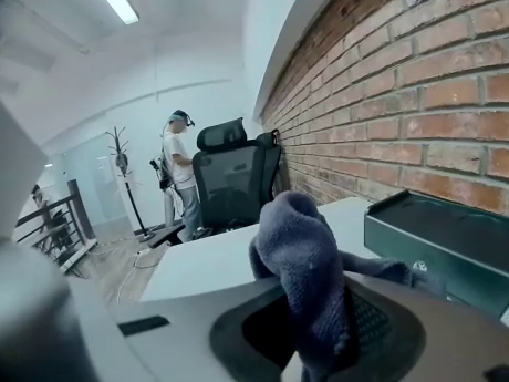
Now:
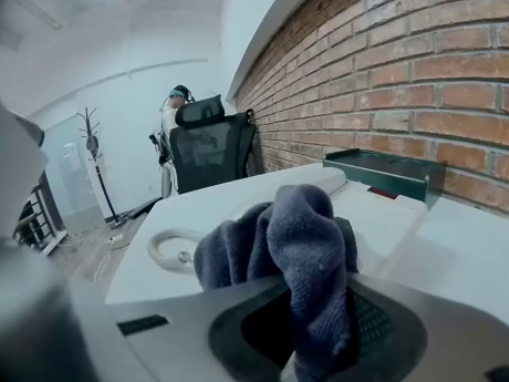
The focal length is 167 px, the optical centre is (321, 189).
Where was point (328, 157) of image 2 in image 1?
[373, 209]
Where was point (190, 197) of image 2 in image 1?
[203, 247]
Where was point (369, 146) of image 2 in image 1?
[420, 187]
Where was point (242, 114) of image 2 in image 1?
[268, 134]
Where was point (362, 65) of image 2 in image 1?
[408, 80]
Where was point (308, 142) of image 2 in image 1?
[339, 170]
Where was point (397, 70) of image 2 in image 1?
[461, 87]
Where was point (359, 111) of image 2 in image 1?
[406, 139]
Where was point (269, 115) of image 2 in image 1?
[295, 137]
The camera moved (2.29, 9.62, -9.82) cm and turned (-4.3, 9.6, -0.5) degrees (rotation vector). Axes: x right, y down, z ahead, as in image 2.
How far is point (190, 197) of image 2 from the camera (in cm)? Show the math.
Match in image 1: (203, 247)
Lens distortion: too large to triangulate
Depth: about 41.3 cm
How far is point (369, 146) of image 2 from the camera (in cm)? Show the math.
Match in image 1: (420, 187)
Lens distortion: too large to triangulate
Depth: about 47.7 cm
